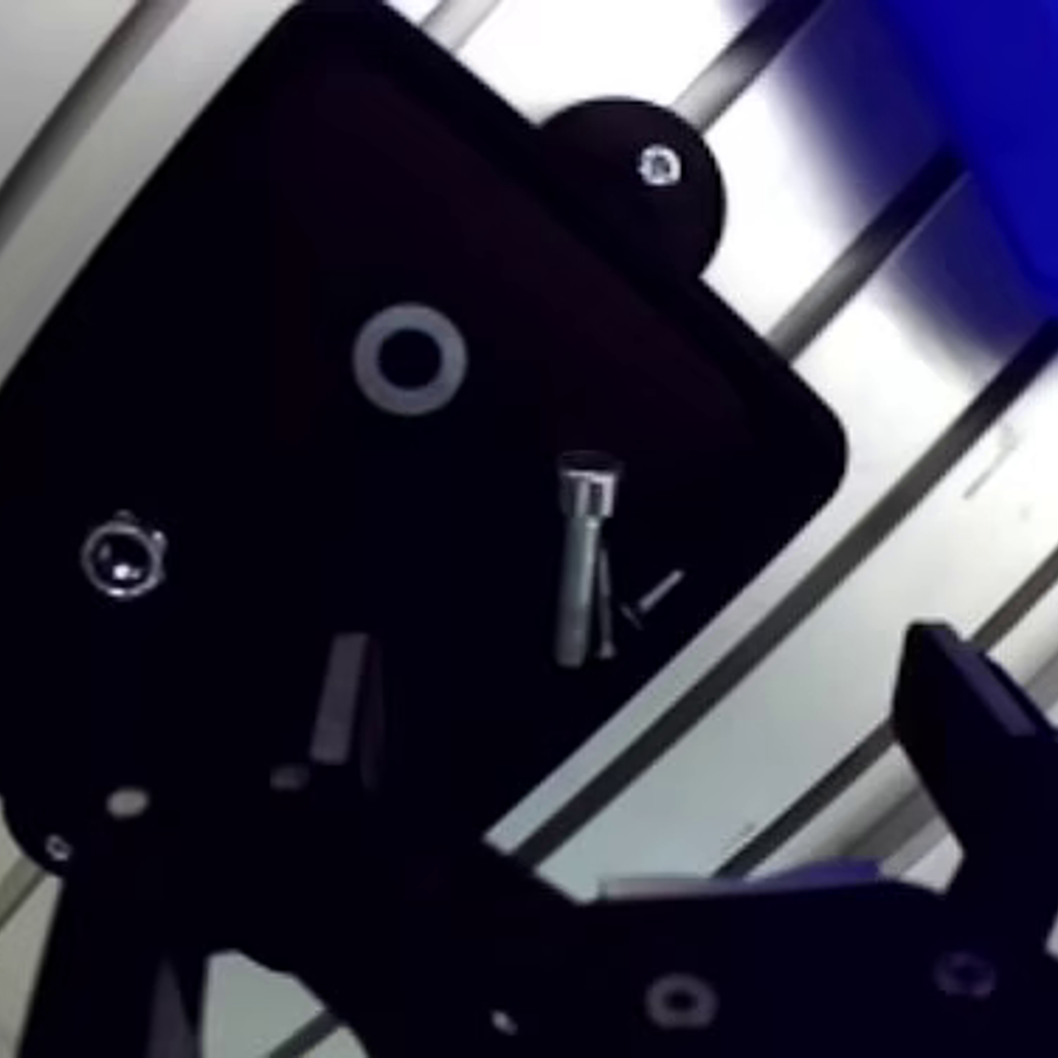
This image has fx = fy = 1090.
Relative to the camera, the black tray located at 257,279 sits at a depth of 215 mm.
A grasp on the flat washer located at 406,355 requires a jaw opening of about 24 mm.
